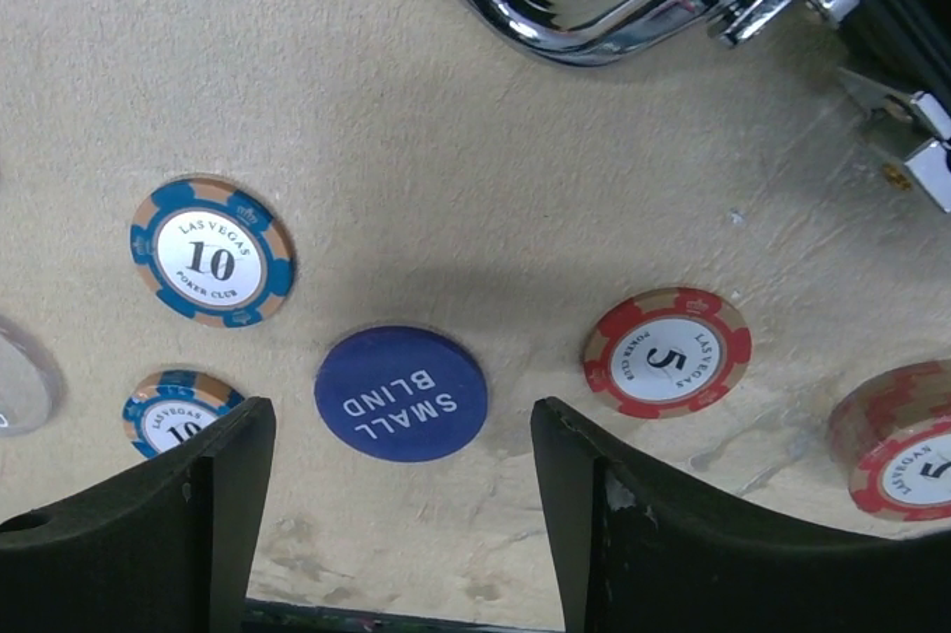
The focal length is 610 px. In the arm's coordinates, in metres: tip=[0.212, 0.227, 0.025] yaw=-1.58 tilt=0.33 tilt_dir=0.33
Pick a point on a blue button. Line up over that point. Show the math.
Blue button: at (399, 378)
Going straight down, the gripper lands at: (408, 374)
Error right in the picture: about -0.002 m
Error up in the picture: about -0.001 m
Picture right, in the arm's axes = (cos(yaw), sin(yaw)) = (cos(-1.58), sin(-1.58)) = (-0.009, -1.000)
Picture up, in the arm's axes = (-sin(yaw), cos(yaw)) = (1.000, -0.009)
Move = error right * picture right + error up * picture up = -0.002 * (-0.009, -1.000) + (-0.001) * (1.000, -0.009) = (-0.001, 0.002) m
Target = tip + move = (0.212, 0.227) + (-0.001, 0.002) = (0.211, 0.229) m
Distance to move = sqrt((-0.001)^2 + 0.002^2) = 0.002 m
Lined up already (within 0.02 m)? 0.002 < 0.02, so yes
